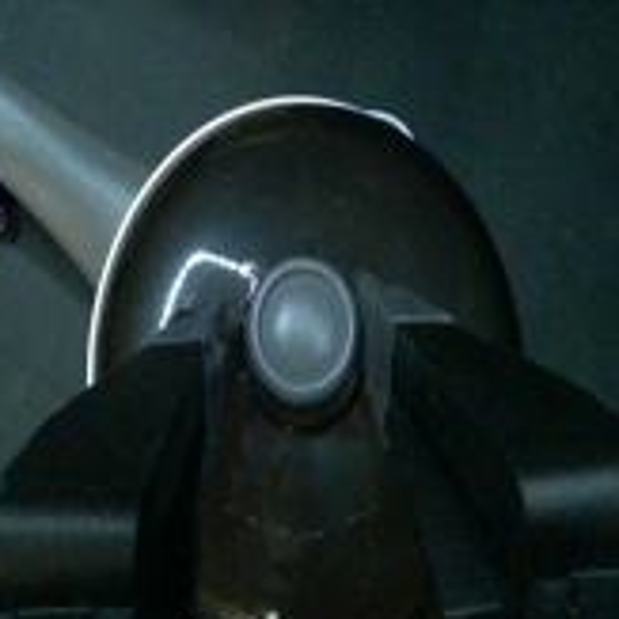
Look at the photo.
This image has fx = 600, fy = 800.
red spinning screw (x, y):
Not in view.
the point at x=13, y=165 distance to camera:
6.6 inches.
